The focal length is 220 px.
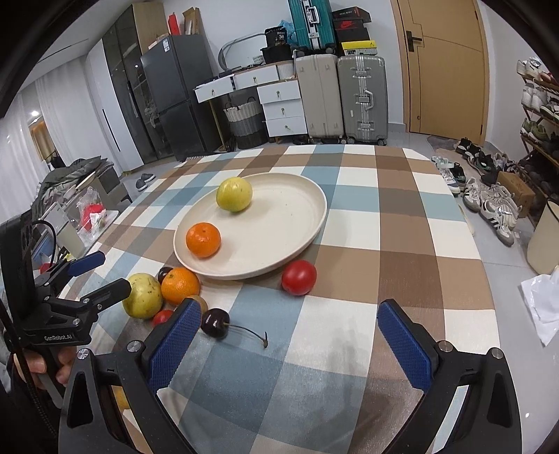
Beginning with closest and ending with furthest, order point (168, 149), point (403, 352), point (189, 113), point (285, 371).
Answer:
point (403, 352), point (285, 371), point (189, 113), point (168, 149)

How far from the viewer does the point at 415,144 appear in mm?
1403

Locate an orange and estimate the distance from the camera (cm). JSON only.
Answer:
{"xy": [203, 239], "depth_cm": 22.4}

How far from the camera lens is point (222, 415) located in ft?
0.391

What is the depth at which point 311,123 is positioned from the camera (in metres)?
1.496

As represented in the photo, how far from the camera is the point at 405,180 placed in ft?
0.977

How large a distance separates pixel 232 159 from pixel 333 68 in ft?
4.170

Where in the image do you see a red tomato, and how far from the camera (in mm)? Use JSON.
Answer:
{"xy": [299, 277], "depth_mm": 178}

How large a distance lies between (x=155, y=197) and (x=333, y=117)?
1.435 metres

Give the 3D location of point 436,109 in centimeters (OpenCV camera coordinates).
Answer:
(133.7, -121.4, 133.4)

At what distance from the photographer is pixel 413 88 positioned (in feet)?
4.246

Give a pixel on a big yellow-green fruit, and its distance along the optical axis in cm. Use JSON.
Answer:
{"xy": [143, 295], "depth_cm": 17.1}

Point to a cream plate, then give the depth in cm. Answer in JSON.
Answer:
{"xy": [290, 217], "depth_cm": 27.1}

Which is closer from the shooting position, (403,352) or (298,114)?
(403,352)

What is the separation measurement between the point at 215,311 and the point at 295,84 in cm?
166.0

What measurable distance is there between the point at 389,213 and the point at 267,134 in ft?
6.014

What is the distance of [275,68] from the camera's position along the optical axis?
1.215 metres

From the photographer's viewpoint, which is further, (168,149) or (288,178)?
(168,149)

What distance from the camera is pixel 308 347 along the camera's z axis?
0.155 metres

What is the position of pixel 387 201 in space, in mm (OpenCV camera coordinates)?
(132, -55, 267)

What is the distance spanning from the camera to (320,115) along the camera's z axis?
4.650 feet
